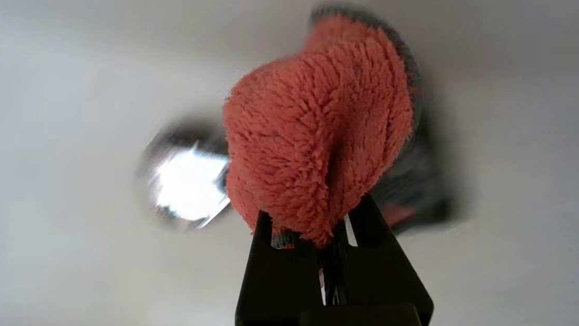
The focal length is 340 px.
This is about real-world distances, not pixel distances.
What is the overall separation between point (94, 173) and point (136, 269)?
0.248 ft

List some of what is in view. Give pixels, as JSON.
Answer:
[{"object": "red-orange towel", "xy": [314, 134]}]

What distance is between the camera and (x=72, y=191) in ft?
0.796

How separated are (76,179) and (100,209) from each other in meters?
0.028

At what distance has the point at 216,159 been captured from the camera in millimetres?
223

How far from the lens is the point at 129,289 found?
0.805ft

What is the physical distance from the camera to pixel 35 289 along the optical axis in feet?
0.821

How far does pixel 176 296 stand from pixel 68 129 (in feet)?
0.467

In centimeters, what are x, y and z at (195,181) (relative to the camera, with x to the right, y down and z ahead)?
(-6.4, 1.2, 22.8)

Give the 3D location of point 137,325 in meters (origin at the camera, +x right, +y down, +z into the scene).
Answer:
(-0.113, 0.120, 0.247)

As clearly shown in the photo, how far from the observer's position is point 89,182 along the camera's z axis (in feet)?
0.791

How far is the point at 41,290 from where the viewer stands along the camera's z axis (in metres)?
0.250

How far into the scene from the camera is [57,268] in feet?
0.814

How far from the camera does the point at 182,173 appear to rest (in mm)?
229

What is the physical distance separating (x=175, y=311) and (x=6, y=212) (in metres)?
0.147
